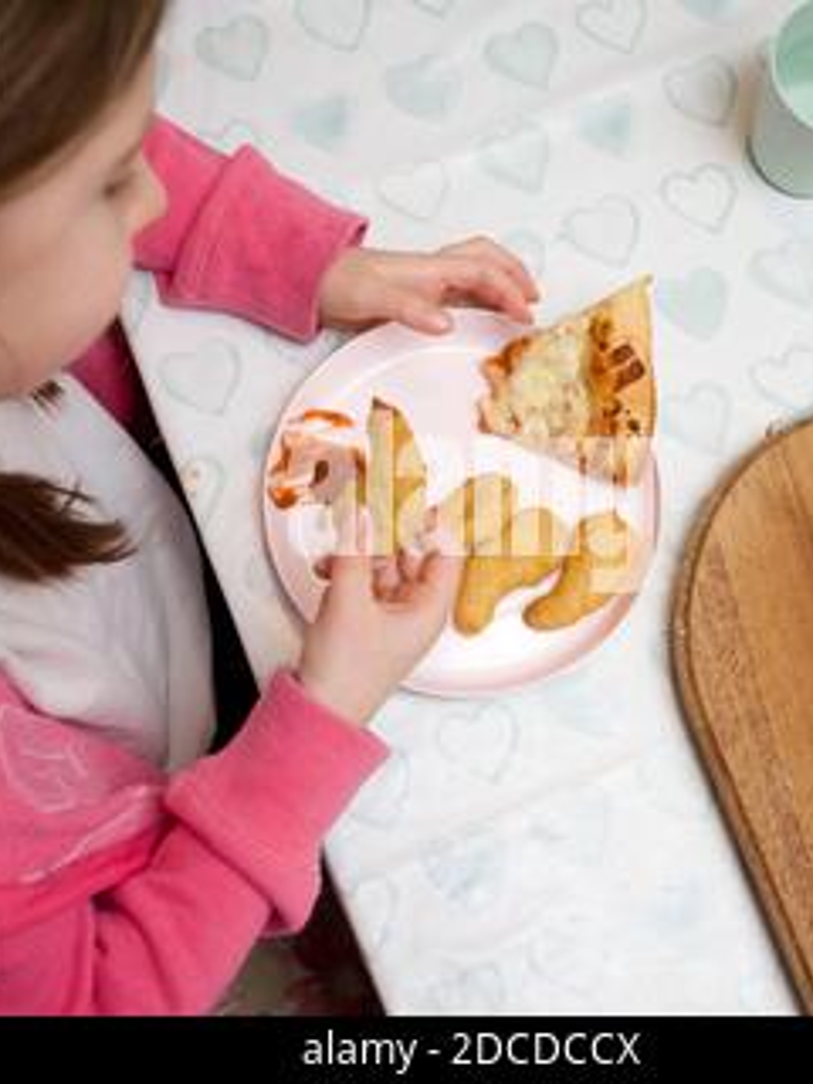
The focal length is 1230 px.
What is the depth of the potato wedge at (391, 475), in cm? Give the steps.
Opposite edges: (389, 403), (393, 553)
Actual size: about 10.5 cm
Apparent size = sqrt((393 - 389)^2 + (553 - 403)^2) = 150 px
Depth = focal length * actual size / apparent size = 1230 * 10.5 / 150 = 86.1 cm
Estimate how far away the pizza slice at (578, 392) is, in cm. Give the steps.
Opposite edges: (633, 281), (631, 484)
Actual size: about 14.5 cm
Apparent size = sqrt((633 - 631)^2 + (484 - 281)^2) = 203 px
Depth = focal length * actual size / apparent size = 1230 * 14.5 / 203 = 87.9 cm
